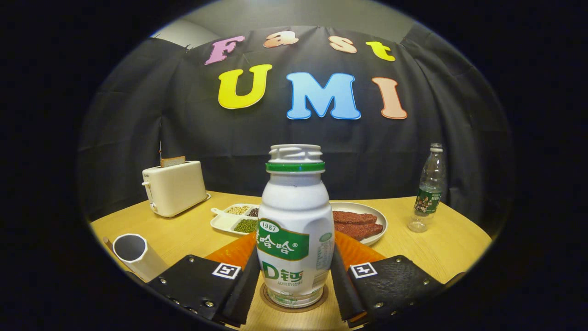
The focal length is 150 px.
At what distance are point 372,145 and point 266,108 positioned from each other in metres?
0.522

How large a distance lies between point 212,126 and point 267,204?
75.8cm

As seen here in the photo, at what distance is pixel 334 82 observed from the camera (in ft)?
1.882

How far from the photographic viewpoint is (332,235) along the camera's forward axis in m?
0.096

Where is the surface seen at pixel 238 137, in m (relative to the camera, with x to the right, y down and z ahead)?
(-0.273, -0.186, 0.660)

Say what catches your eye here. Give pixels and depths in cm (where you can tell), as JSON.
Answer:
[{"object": "cup", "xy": [135, 254]}, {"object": "bottle", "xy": [295, 229], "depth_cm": 8.1}, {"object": "tabletop", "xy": [440, 248]}, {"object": "round coaster", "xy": [294, 309]}]

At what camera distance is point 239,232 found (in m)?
0.276

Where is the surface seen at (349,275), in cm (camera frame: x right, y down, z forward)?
(3.2, 7.1, 6.4)

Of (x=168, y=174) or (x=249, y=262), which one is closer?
(x=249, y=262)

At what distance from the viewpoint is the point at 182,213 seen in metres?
0.372

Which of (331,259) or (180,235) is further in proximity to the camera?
(180,235)

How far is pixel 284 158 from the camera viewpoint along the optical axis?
91mm

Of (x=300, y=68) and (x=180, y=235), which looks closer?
(x=180, y=235)

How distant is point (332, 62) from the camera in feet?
1.808

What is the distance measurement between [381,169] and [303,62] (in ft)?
2.370

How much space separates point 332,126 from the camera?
61.7 cm

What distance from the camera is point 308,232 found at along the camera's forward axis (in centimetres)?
8.3

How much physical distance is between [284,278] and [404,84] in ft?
3.243
